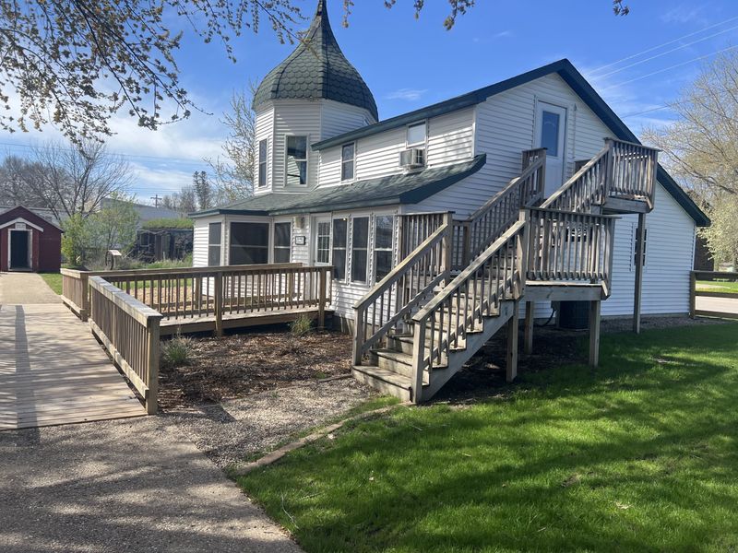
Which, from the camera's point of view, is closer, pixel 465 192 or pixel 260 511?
pixel 260 511

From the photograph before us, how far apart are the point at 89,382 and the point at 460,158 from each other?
25.8ft

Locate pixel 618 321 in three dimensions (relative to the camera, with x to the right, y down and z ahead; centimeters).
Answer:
(613, 110, 1344)

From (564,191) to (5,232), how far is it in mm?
29676

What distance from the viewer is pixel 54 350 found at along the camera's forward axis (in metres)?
8.57

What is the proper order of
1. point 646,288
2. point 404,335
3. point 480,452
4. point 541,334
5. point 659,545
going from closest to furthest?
point 659,545 < point 480,452 < point 404,335 < point 541,334 < point 646,288

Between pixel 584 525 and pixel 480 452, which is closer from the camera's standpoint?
pixel 584 525

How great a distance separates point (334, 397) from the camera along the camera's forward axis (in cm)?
656

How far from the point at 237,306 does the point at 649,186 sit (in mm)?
8545

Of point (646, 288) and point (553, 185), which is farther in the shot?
point (646, 288)

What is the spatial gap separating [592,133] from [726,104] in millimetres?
27432

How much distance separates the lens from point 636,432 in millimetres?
5129

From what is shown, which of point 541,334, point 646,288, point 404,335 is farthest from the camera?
point 646,288

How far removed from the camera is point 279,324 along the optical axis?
456 inches

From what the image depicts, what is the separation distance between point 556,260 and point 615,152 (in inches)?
160

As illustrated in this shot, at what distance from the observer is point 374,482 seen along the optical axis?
4.05 m

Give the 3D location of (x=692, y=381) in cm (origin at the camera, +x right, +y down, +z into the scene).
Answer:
(418, 135, 707)

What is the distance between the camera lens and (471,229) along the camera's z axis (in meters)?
9.19

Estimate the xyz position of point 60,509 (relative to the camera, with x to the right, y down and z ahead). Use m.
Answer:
(-2.01, 1.52, 3.56)

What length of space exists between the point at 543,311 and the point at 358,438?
8352mm

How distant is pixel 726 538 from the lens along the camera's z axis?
10.6 ft

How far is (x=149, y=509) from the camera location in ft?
11.9

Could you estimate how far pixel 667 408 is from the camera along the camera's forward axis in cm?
588
